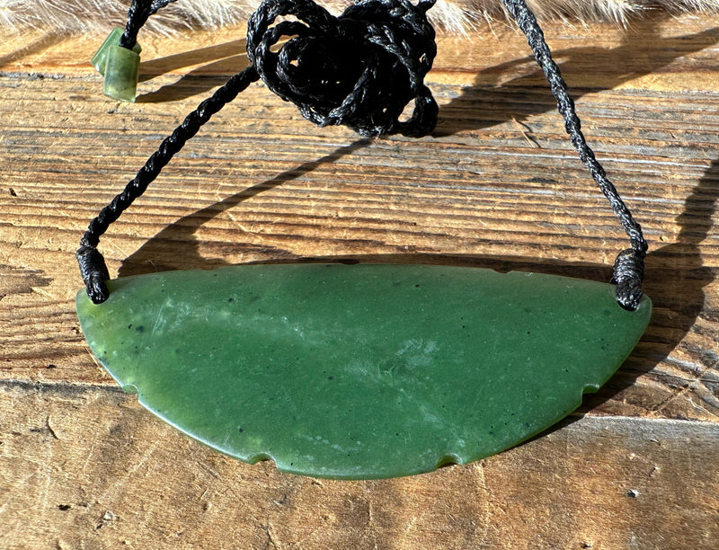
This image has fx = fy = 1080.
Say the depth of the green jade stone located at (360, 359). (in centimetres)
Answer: Roughly 15.9 cm.
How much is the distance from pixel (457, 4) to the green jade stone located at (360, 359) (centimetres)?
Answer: Roughly 9.7 cm.
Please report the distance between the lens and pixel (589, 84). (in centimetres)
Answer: Roughly 20.7 cm.
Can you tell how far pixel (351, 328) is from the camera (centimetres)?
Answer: Roughly 16.3 cm.
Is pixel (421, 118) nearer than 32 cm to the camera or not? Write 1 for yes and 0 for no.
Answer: 1
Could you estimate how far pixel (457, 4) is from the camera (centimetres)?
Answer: Roughly 22.4 cm.
